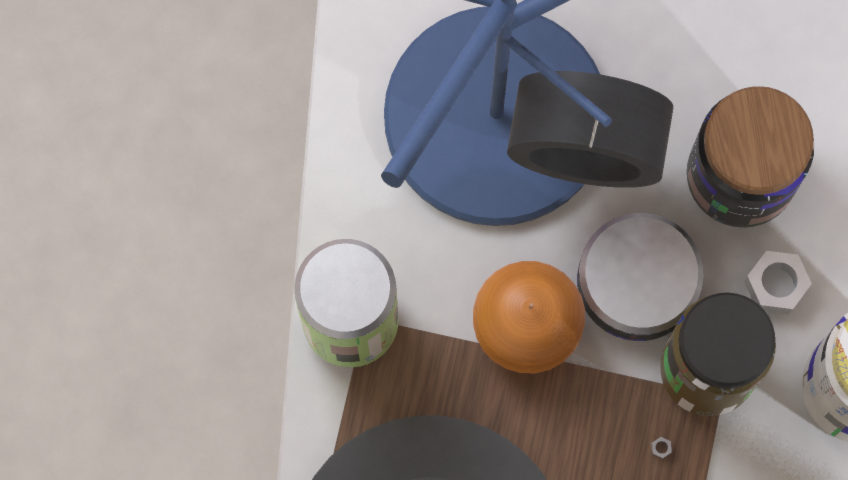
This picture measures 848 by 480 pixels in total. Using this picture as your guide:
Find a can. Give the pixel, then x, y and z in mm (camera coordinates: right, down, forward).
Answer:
(639, 276), at (147, 25, 1749)

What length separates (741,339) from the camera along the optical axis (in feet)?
5.404

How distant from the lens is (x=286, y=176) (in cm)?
246.7

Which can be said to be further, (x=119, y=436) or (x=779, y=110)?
(x=119, y=436)

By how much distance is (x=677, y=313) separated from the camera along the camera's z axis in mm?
1743

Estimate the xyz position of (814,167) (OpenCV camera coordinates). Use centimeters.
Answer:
(27.4, -5.1, 180.0)

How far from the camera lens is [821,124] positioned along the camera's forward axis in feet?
5.929

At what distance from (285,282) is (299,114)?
16.6 centimetres

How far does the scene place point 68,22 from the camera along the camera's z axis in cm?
250.0

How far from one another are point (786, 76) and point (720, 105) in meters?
0.132

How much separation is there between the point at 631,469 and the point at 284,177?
796 millimetres

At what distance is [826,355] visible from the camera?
165.7 centimetres

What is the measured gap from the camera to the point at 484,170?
5.860ft

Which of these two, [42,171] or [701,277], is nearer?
[701,277]

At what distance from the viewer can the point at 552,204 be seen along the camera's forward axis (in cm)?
178.1

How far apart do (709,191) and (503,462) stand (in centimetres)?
23.1

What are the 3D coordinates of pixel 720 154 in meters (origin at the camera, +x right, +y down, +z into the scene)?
(0.196, -0.056, 1.693)

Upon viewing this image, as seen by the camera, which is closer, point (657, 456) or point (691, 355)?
point (691, 355)
